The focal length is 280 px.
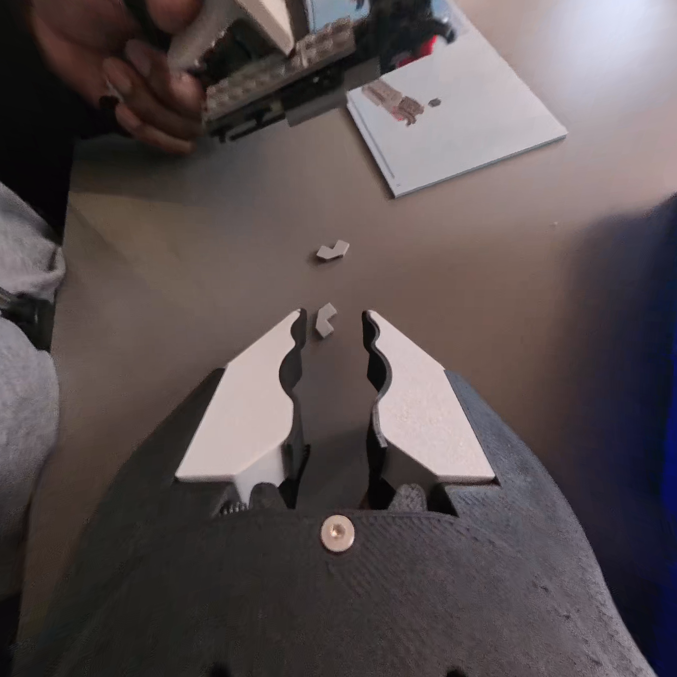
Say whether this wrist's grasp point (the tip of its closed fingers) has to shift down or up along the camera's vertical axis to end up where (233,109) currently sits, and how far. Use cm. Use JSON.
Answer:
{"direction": "up", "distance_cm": 10.3}

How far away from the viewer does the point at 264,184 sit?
211mm

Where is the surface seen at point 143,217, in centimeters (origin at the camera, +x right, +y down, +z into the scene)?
(-14.6, -9.1, 21.3)

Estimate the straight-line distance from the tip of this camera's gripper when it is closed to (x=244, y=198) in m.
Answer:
0.124

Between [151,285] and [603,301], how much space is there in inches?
10.94

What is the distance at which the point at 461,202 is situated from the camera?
0.188 m

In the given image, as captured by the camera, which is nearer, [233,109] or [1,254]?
[233,109]

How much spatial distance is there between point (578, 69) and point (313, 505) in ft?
1.152

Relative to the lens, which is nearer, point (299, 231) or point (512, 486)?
point (512, 486)

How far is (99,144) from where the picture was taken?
242 millimetres

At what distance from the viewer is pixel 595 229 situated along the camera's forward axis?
0.564 ft

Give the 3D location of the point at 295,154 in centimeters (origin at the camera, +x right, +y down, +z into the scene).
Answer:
(-3.3, -14.0, 21.7)

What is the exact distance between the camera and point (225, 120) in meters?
0.149

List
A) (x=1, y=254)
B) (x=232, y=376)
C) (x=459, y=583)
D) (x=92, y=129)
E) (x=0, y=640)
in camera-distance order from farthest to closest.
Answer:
(x=92, y=129) → (x=1, y=254) → (x=0, y=640) → (x=232, y=376) → (x=459, y=583)

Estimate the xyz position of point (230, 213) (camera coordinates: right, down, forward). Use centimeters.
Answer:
(-7.8, -9.0, 20.6)

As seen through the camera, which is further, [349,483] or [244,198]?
[244,198]

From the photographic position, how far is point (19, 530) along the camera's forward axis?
0.153 meters

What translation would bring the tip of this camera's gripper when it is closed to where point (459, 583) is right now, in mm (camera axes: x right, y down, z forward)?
(21, 54, -108)

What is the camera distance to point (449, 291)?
6.69 inches

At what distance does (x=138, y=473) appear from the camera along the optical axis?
6.3 cm

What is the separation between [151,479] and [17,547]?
179 millimetres

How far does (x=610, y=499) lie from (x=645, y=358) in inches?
2.92

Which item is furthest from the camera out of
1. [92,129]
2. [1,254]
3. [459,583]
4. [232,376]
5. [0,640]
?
[92,129]

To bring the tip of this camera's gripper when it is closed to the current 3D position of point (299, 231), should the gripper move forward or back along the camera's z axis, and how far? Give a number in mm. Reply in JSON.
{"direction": "forward", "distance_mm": 41}

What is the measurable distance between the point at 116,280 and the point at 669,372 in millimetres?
331

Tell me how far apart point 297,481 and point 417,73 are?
309mm

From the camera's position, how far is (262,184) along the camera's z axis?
211 mm
